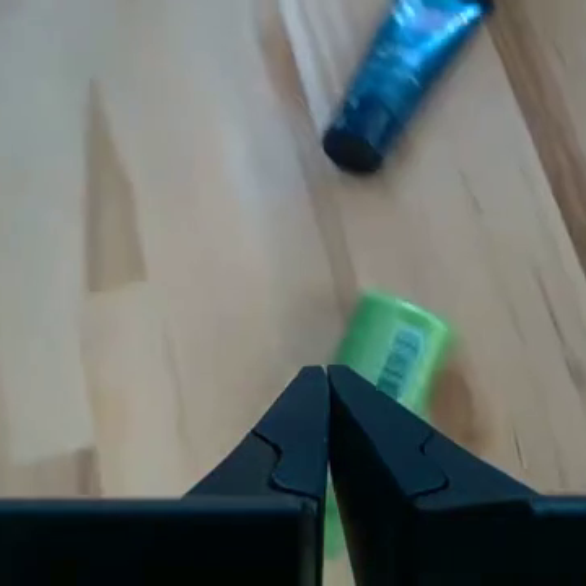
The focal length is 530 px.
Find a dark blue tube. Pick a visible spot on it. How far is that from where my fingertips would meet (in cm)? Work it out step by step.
Where the fingertips would meet: at (333, 383), depth ≈ 10.9 cm
Dark blue tube: at (425, 31), depth ≈ 22.9 cm
Forward = object depth - fingertip depth = 22.9 - 10.9 = 12.0 cm
Right of the fingertips ≈ 5.2 cm
Down from the fingertips ≈ -13.3 cm
Distance = √(forward² + right² + down²) = √(12.0² + 5.2² + (-13.3)²) = 18.7 cm
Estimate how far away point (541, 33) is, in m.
0.233
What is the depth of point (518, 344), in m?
0.210
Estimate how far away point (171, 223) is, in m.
0.251
